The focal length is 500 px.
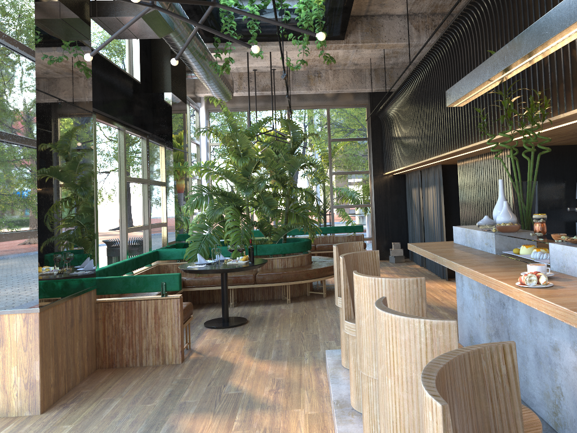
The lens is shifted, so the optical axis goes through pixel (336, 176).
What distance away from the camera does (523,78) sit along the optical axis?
4.42m

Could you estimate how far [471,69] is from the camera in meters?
5.74

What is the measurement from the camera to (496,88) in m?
5.02

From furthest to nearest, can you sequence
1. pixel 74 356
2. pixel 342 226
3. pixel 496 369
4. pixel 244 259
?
pixel 342 226
pixel 244 259
pixel 74 356
pixel 496 369

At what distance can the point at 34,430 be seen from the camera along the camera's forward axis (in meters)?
3.43

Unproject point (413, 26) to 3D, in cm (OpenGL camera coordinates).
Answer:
(125, 243, -814)

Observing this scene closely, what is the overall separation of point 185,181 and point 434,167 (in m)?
4.44

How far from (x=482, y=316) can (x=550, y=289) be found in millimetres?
1789

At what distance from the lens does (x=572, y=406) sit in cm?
262

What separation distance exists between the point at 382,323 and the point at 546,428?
182cm

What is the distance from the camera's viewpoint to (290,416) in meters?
3.48

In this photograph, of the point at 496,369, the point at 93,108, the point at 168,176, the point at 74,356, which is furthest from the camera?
the point at 168,176

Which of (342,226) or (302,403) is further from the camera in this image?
(342,226)

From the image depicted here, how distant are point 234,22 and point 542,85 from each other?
460 centimetres

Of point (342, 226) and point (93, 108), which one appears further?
point (342, 226)

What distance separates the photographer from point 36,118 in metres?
3.81

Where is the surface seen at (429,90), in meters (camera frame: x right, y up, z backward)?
(1.42, 1.32, -7.66)

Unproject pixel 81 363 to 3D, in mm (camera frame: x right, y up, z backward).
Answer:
(-2232, -1638, -4387)

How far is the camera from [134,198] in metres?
7.25

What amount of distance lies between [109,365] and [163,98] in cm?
435

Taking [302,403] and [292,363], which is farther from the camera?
[292,363]

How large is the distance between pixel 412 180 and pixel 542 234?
26.0 feet

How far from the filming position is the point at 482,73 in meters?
3.74
